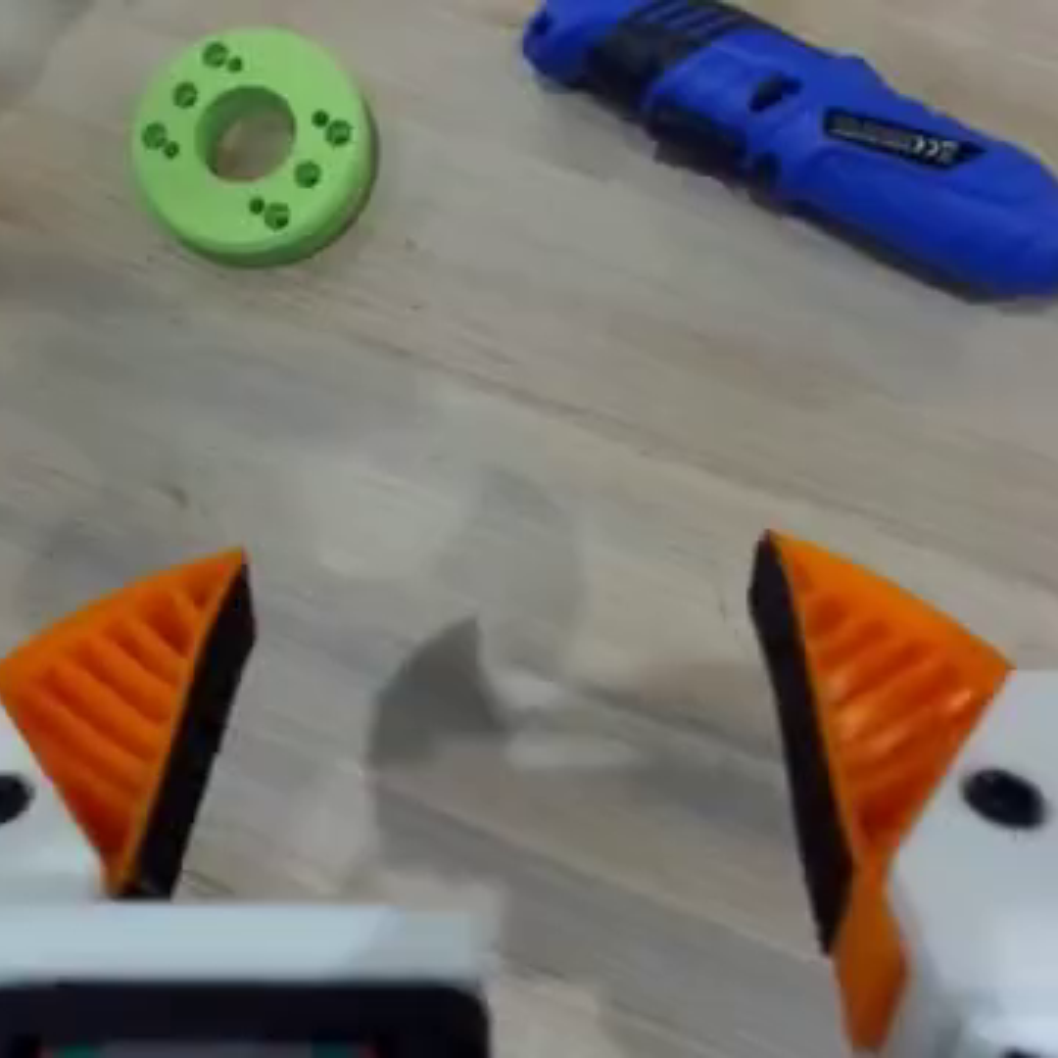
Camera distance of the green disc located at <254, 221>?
39.5cm
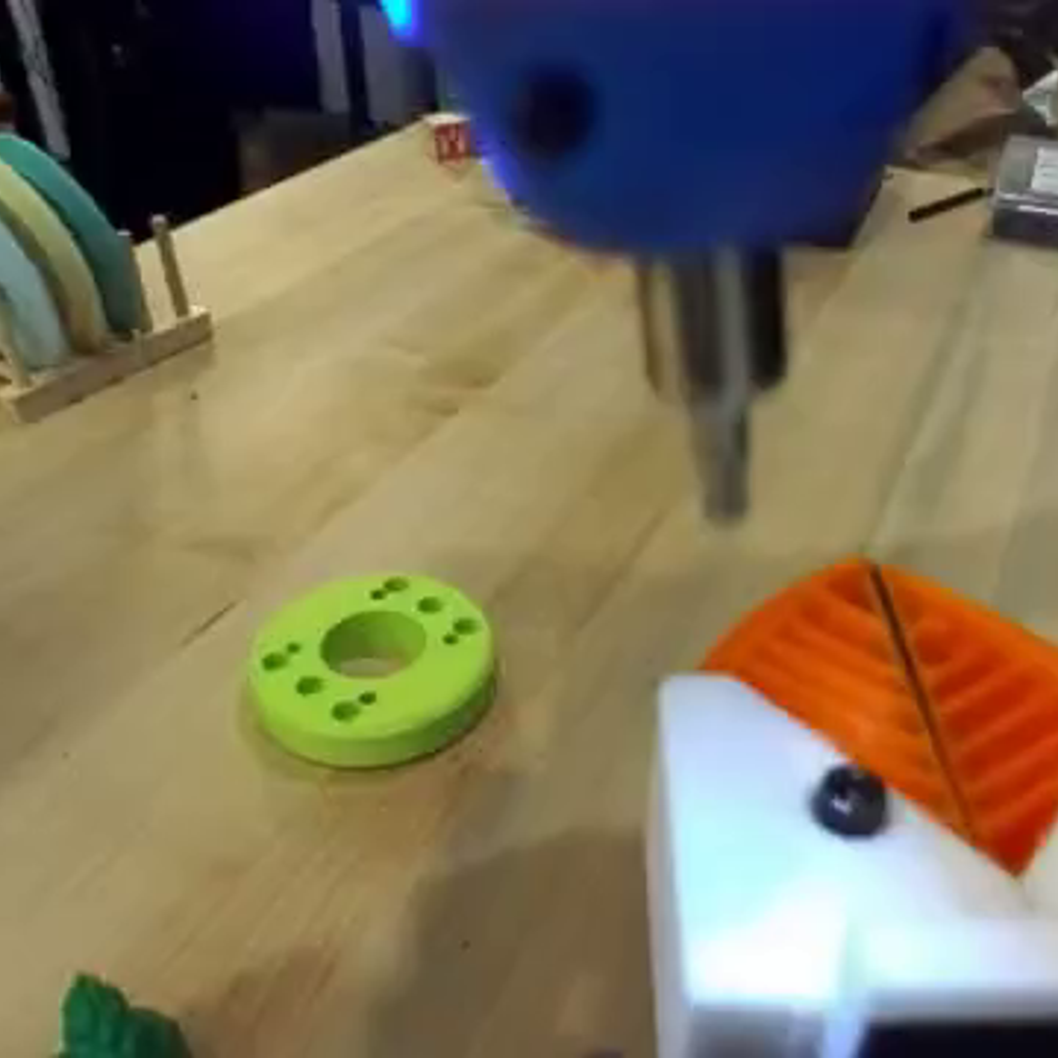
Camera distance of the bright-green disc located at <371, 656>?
41.0cm
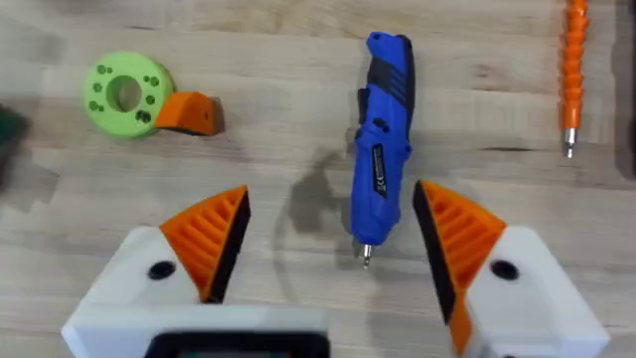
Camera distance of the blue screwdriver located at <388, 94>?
34.2cm
